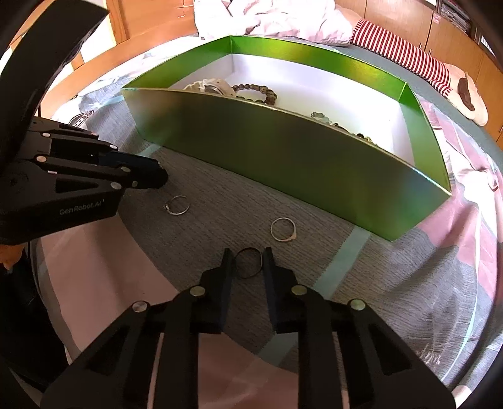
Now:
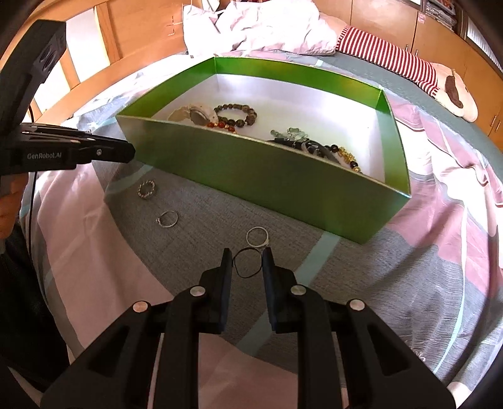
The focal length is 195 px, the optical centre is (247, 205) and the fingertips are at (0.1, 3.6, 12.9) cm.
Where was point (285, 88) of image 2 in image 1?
[305, 72]
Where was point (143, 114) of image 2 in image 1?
[153, 86]
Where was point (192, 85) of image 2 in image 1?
[206, 63]
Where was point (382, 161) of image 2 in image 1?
[411, 154]
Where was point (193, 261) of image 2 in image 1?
[208, 256]
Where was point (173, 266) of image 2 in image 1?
[184, 262]
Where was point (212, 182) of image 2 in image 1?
[230, 165]
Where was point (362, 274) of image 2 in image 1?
[390, 273]
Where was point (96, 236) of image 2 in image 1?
[92, 224]
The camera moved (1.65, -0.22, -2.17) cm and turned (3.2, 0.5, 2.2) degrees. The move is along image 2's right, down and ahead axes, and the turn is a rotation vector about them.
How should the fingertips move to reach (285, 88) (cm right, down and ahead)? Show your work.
Match in image 1: (305, 72)
Lens distortion: too large to triangulate
Estimated depth ≈ 25.0 cm
Right of the camera ≈ 5.7 cm
Down from the camera ≈ -17.6 cm
Offset = (right, down, depth) - fingertips = (5.7, -17.6, 25.0) - (0.1, 3.6, 12.9) = (5.6, -21.2, 12.1) cm
Between the fingers? no
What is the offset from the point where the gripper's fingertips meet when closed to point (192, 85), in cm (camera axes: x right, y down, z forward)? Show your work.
Match in image 1: (206, 63)
Lens distortion: too large to triangulate
Estimated depth ≈ 24.2 cm
Right of the camera ≈ -8.3 cm
Down from the camera ≈ -17.9 cm
Offset = (right, down, depth) - fingertips = (-8.3, -17.9, 24.2) - (0.1, 3.6, 12.9) = (-8.4, -21.5, 11.3) cm
Between the fingers? no
